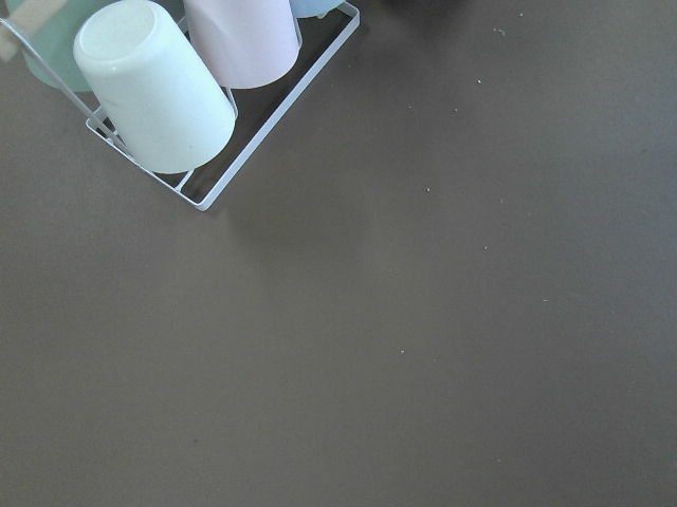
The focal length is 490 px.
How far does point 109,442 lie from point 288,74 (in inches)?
13.19

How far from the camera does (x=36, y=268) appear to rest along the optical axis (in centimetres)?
40.6

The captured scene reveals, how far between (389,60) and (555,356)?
11.23 inches

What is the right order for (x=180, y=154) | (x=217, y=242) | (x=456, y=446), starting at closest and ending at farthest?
(x=180, y=154) → (x=456, y=446) → (x=217, y=242)

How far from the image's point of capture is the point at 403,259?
39.4cm

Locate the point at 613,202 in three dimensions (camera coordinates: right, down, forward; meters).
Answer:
(0.222, -0.044, 0.397)

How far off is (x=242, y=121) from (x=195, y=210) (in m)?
0.089

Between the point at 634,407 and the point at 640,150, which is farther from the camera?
the point at 640,150

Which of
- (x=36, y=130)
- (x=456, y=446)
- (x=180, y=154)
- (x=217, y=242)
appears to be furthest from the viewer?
(x=36, y=130)

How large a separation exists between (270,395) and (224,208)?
157 mm

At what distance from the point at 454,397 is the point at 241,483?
0.168 m

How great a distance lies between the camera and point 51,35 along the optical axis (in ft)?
0.913

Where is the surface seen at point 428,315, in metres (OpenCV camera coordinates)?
(0.070, 0.046, 0.382)

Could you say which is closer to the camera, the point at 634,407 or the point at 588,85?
the point at 634,407

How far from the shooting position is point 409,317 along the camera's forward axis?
0.382m

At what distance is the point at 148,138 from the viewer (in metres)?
0.301

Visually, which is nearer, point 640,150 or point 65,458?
point 65,458

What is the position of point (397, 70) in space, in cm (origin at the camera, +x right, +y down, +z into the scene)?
(5.2, -16.5, 43.6)

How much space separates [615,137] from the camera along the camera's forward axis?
411 mm

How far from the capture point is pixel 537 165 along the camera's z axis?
0.408 m

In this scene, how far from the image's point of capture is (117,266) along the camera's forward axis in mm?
403

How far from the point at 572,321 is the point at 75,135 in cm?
44.5

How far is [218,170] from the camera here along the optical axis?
1.375 ft
